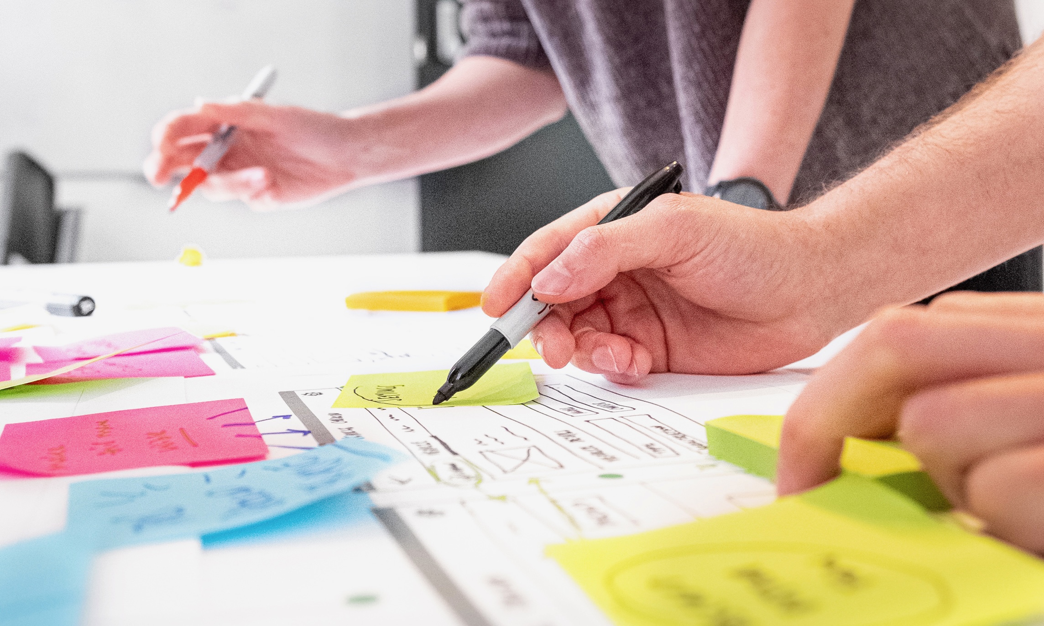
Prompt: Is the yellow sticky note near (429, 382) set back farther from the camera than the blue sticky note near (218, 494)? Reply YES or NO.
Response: YES

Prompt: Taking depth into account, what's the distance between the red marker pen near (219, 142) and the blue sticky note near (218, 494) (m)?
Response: about 0.578 m

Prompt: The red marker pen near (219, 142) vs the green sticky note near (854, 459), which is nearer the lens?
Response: the green sticky note

